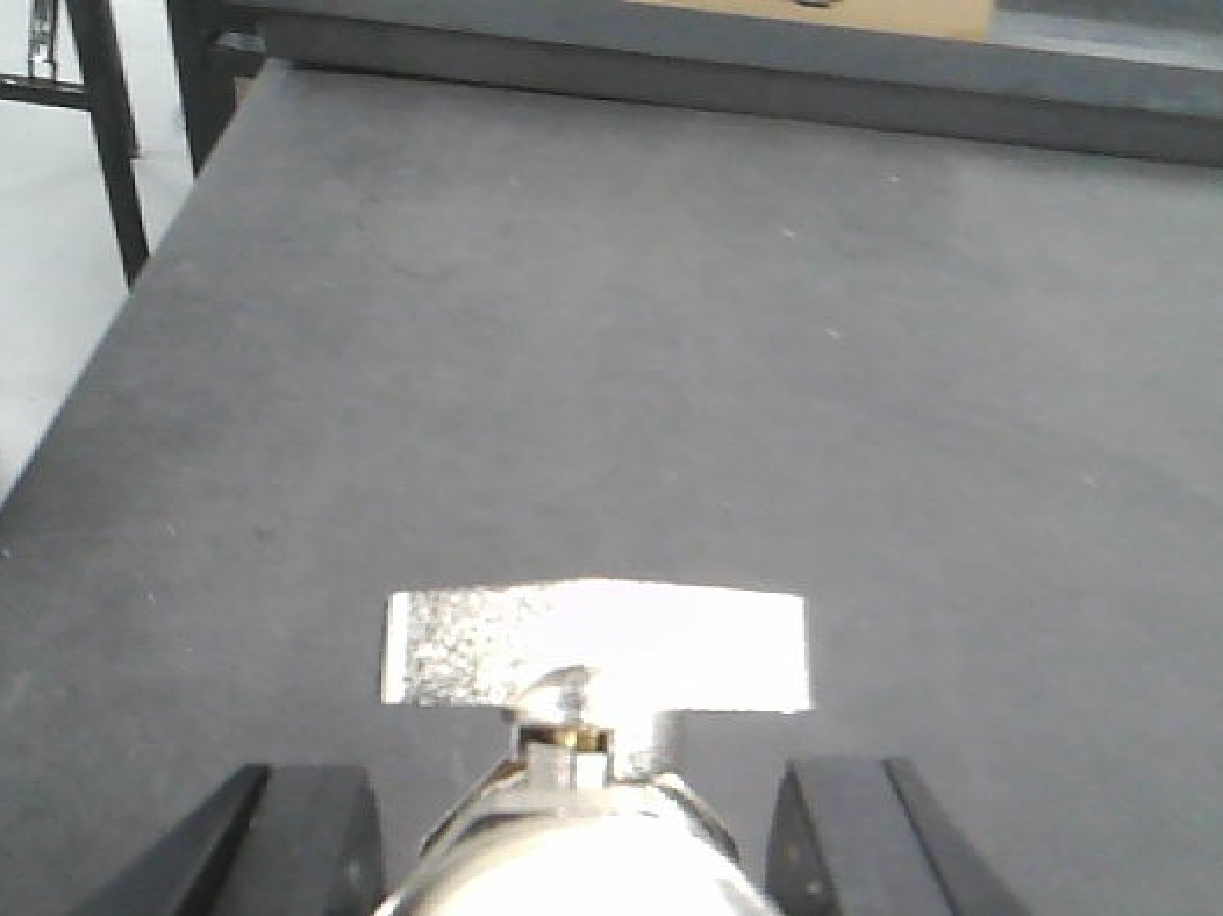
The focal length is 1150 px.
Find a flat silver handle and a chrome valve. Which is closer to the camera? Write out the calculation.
Flat silver handle: at (596, 649), depth ≈ 12.2 cm
Chrome valve: at (580, 893), depth ≈ 9.5 cm
Comparison: 9.5 < 12.2
Answer: chrome valve
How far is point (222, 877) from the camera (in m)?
0.093
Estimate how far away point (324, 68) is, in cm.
94.9
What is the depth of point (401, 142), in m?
0.851
